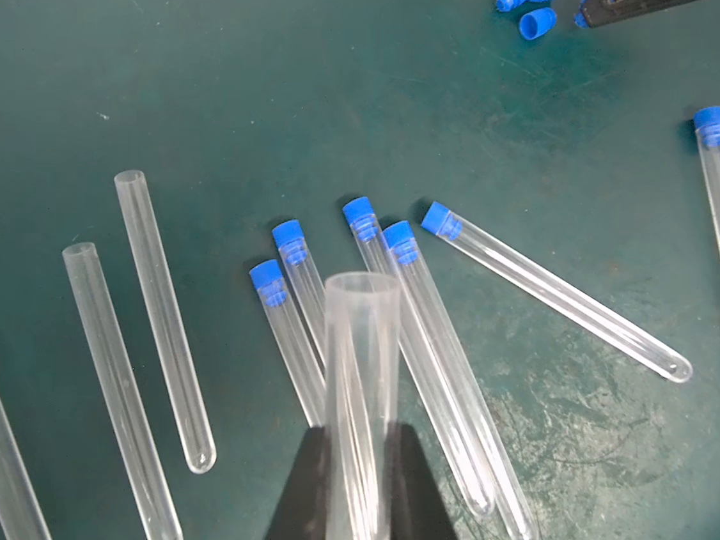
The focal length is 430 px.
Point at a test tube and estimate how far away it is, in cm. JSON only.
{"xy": [130, 181], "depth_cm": 23.6}
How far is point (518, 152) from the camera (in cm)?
25.4
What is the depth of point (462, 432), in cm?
21.3
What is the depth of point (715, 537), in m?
0.21
